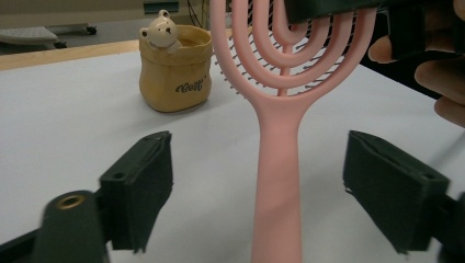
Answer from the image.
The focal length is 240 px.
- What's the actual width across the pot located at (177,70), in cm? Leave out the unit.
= 7.2
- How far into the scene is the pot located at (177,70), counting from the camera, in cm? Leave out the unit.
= 24.5
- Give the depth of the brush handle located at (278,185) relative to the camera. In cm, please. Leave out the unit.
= 11.0
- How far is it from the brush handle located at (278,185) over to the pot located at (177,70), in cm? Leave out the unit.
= 17.9
